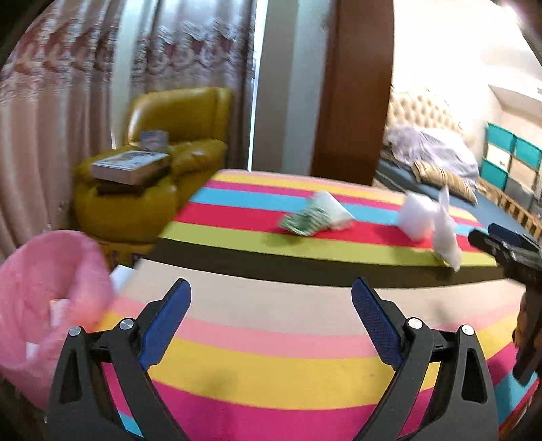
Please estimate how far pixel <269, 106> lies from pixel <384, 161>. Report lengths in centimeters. 106.8cm
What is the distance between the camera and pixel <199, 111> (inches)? 47.9in
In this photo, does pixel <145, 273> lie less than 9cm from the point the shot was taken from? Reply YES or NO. NO
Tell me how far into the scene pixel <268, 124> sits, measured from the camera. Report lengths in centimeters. 140.3cm
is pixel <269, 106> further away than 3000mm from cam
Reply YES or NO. NO
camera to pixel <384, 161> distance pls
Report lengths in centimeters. 157.5cm
